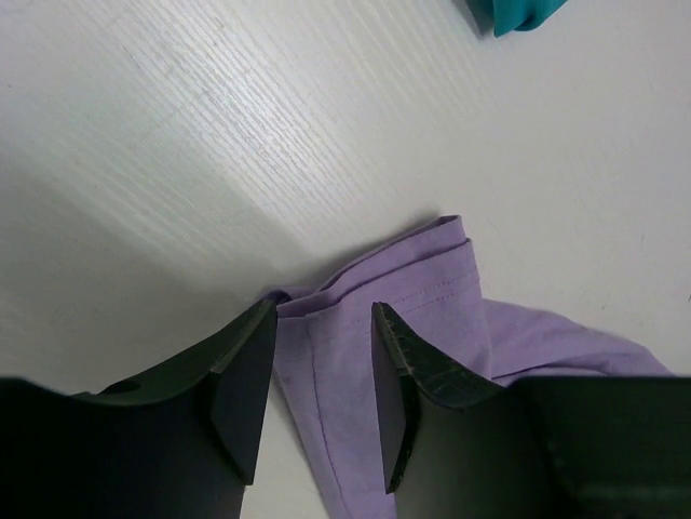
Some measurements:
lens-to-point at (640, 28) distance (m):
0.249
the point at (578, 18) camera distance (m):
0.224
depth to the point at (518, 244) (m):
0.250
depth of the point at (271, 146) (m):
0.167
